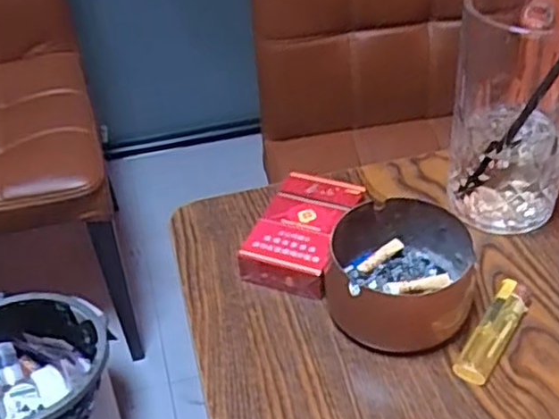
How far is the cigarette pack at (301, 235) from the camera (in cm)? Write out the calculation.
Endpoints: (323, 177), (274, 288)
Real size: about 8.1 cm
Apparent size = sqrt((323 - 274)^2 + (288 - 177)^2) = 121 px
Focal length: about 700 px
Distance from the camera = focal length * real size / apparent size = 700 * 8.1 / 121 = 46.9 cm
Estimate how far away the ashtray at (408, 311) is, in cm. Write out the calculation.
Endpoints: (399, 197), (399, 353)
Real size: about 9.4 cm
Apparent size = 353 - 197 = 156 px
Distance from the camera = focal length * real size / apparent size = 700 * 9.4 / 156 = 42.2 cm
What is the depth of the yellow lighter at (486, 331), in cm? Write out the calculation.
Endpoints: (521, 285), (465, 381)
Real size: about 6.5 cm
Apparent size = sqrt((521 - 465)^2 + (381 - 285)^2) = 111 px
Distance from the camera = focal length * real size / apparent size = 700 * 6.5 / 111 = 41.0 cm
